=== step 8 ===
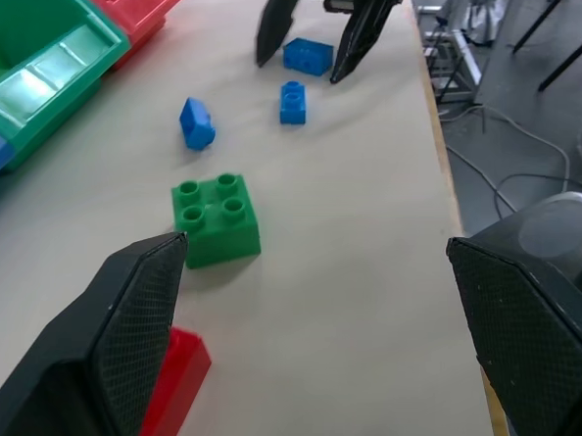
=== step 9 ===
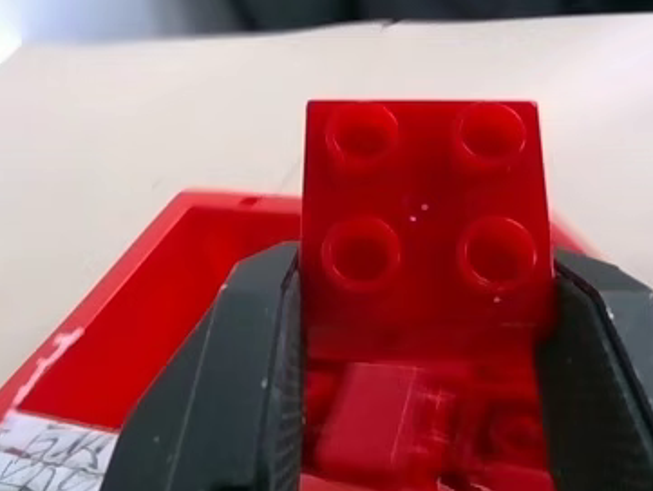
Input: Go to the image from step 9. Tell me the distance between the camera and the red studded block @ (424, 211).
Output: 9.2 cm
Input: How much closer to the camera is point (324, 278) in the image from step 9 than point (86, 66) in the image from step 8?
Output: 14.1 cm
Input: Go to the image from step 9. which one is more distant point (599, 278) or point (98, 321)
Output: point (98, 321)
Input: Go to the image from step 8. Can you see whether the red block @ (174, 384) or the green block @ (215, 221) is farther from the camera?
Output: the green block
